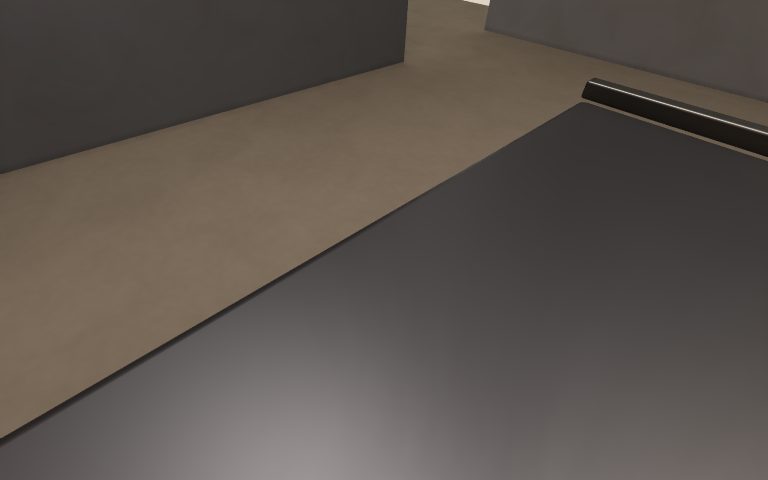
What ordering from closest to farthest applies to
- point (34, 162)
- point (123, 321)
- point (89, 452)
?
point (89, 452) → point (123, 321) → point (34, 162)

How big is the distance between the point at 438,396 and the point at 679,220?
33.5 cm

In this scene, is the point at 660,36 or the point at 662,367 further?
the point at 660,36

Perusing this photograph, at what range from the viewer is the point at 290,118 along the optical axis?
2.429m

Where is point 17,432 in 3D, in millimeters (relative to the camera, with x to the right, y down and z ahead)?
(-213, 112, 210)

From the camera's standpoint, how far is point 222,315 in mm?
273

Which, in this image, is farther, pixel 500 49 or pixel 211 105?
pixel 500 49

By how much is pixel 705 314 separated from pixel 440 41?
431.2 cm

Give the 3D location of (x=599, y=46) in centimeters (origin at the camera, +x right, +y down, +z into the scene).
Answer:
(217.5, -195.3, 363.8)

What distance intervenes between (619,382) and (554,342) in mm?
45

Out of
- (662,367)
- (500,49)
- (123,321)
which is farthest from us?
(500,49)

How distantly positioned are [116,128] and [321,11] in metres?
1.560

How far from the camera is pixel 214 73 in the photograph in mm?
2296

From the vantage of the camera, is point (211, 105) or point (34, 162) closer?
point (34, 162)

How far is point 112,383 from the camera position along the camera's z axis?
231 millimetres

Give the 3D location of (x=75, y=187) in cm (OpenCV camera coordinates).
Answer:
(-152.3, -25.9, 178.0)

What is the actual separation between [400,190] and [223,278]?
941mm

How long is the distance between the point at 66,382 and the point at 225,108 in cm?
191.6

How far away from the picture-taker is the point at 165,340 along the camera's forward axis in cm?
119.1

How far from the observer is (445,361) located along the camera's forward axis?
0.252m

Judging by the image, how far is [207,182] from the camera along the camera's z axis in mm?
1853

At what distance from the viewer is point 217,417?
0.718ft

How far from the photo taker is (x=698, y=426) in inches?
8.89
